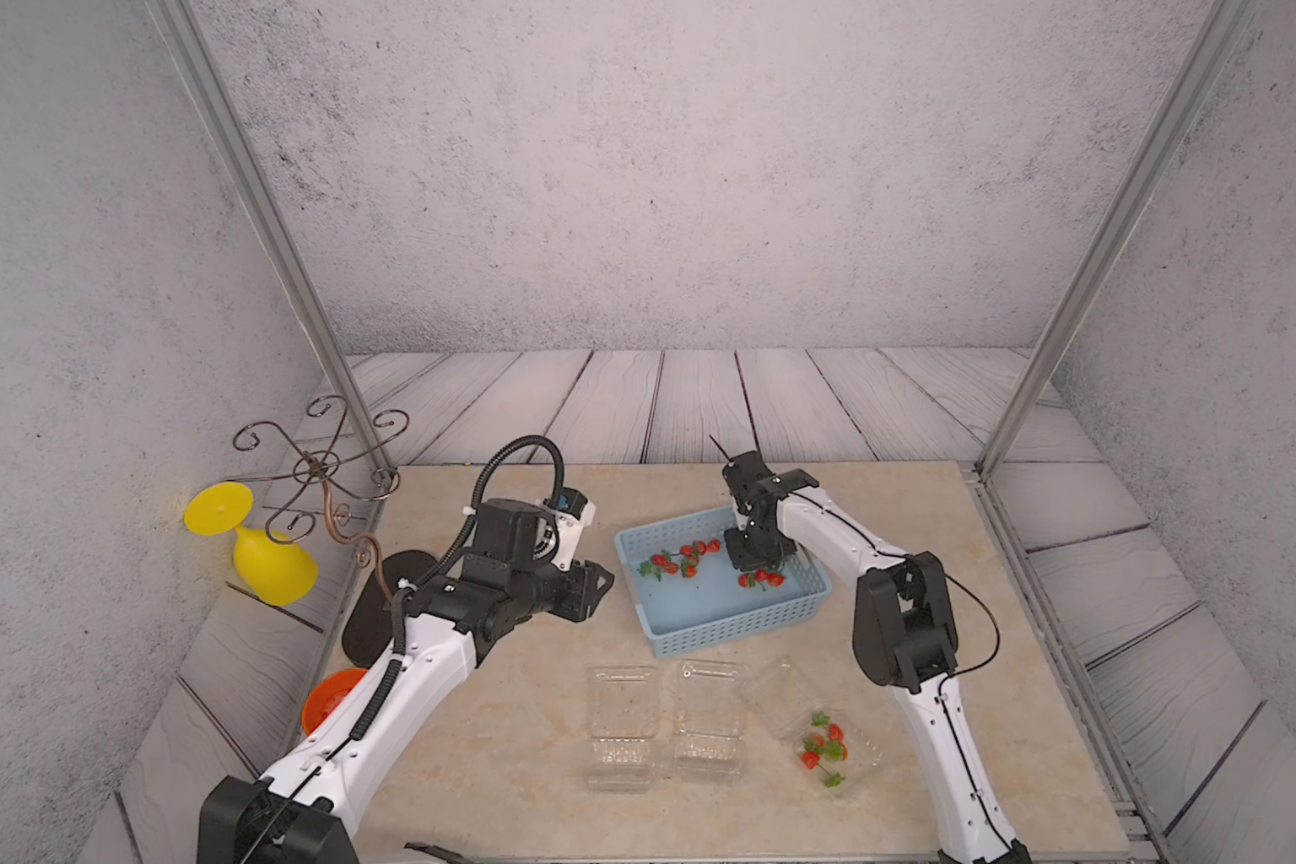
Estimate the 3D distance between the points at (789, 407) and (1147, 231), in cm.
55.4
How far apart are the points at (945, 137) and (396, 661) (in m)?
0.910
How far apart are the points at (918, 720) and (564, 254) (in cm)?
78.9
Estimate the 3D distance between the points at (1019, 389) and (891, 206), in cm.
43.3
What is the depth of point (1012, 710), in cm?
92.3
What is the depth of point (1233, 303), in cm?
74.3
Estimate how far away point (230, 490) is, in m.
0.761
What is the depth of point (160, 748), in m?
0.707
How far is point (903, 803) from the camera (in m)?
0.836
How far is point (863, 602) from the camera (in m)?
0.655
